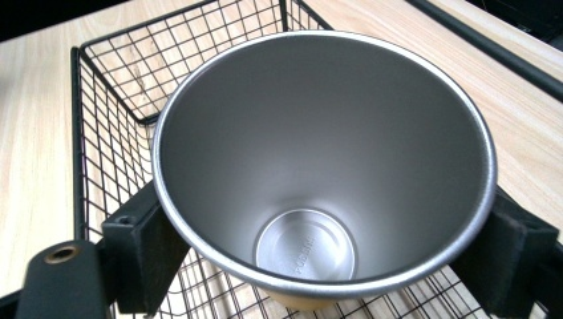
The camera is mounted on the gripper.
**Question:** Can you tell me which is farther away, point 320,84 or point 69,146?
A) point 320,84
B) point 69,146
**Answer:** B)

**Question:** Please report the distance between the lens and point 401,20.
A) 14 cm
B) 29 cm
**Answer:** B)

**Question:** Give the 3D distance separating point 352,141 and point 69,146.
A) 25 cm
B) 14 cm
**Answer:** A)

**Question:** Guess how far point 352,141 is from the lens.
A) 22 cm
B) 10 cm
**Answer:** B)

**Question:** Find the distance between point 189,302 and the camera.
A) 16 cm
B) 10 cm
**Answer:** A)

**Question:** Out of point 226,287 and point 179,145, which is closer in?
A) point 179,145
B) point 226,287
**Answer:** A)

